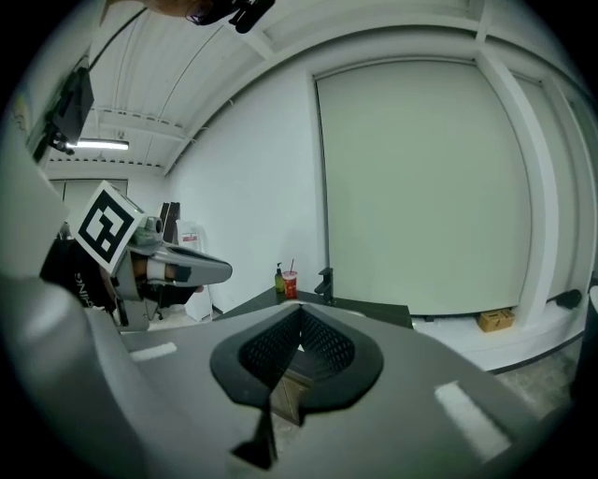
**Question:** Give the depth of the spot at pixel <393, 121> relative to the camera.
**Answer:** About 25.2 inches.

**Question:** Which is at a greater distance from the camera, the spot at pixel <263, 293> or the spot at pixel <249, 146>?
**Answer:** The spot at pixel <249, 146> is further.

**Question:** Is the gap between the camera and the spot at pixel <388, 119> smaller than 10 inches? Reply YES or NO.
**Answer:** NO

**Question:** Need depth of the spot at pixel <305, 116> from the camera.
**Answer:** I'd say 30.6 inches.

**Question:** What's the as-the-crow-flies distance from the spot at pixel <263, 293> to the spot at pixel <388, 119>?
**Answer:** Just about 52.9 inches.

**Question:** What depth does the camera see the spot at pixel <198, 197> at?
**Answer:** Its depth is about 58.8 inches.

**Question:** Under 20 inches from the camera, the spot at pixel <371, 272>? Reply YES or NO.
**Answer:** NO

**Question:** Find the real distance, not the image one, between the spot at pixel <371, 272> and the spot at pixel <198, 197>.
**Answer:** Around 79.6 inches.

